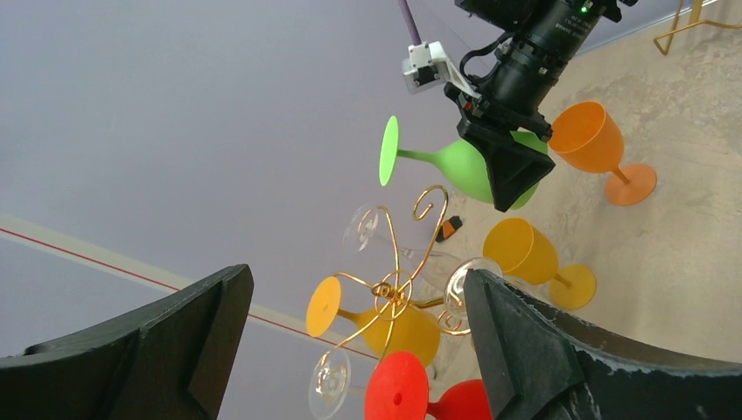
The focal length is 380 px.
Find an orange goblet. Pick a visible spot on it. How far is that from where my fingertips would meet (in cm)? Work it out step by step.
Where the fingertips would meet: pixel (356, 275), depth ≈ 14.8 cm
Orange goblet: pixel (626, 187), depth ≈ 58.4 cm
Ahead = object depth - fingertip depth = 58.4 - 14.8 = 43.6 cm
Right of the fingertips ≈ 40.1 cm
Down from the fingertips ≈ -6.4 cm
Total distance = sqrt(ahead^2 + right^2 + down^2) = sqrt(43.6^2 + 40.1^2 + (-6.4)^2) = 59.6 cm
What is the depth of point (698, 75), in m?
0.583
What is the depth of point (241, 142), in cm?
69.3
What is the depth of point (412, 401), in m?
0.287
